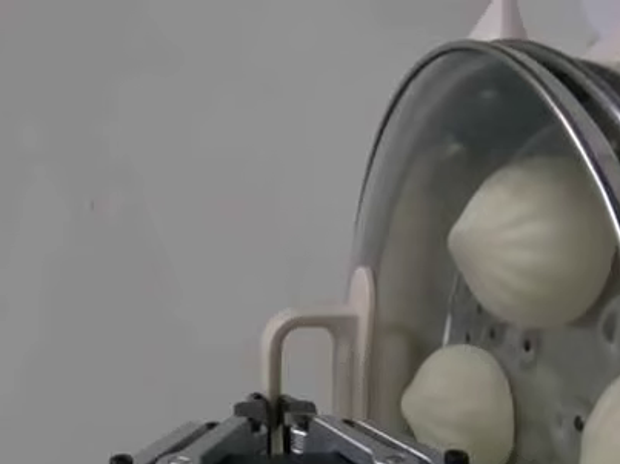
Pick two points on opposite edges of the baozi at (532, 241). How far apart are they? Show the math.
Physical size ~ 7.8 cm
Edges: (497, 170), (572, 320)
Apparent size = sqrt((572 - 497)**2 + (320 - 170)**2) = 168 px
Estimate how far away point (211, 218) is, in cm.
52.5
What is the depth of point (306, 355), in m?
0.524
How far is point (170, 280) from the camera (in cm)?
52.1
